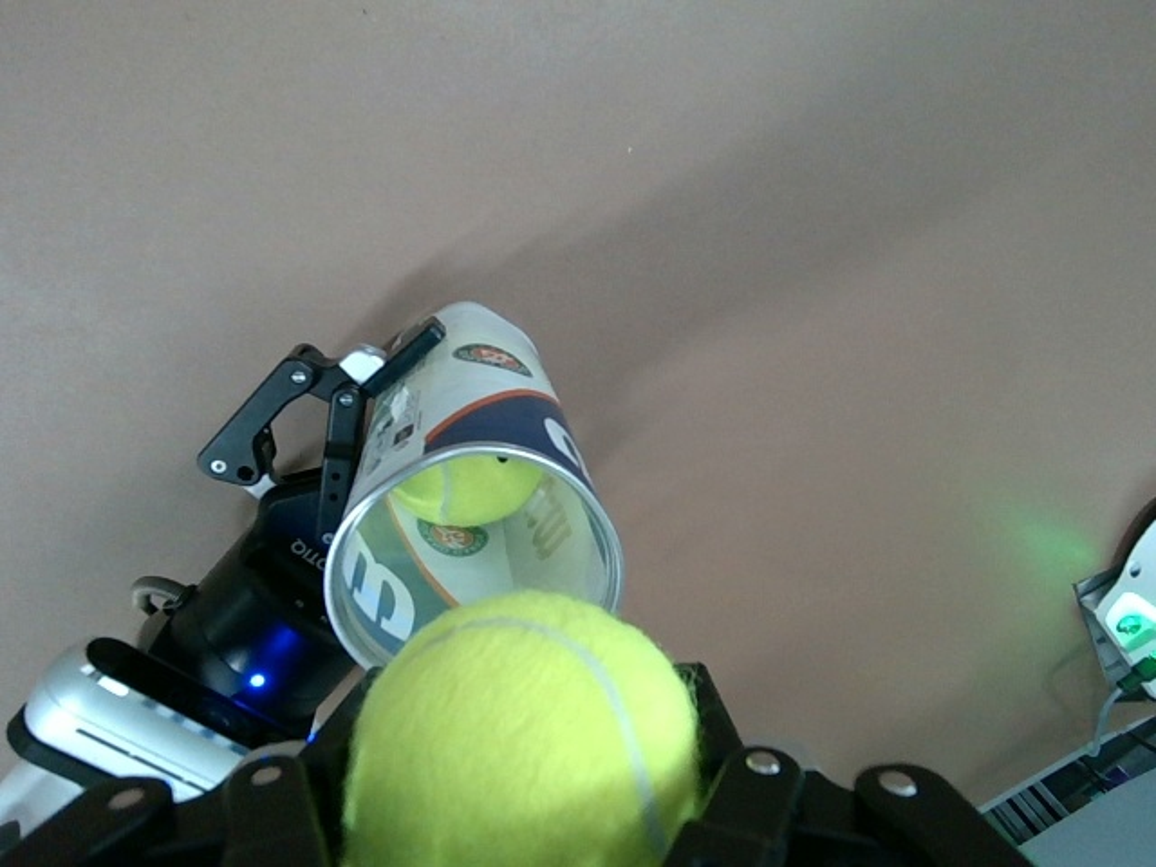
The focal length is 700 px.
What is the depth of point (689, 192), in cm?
35.7
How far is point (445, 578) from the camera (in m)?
0.26
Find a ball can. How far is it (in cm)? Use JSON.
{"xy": [474, 515], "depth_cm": 26.7}
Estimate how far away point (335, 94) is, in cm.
30.8
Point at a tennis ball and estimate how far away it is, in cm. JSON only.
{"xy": [524, 734], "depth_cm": 10.4}
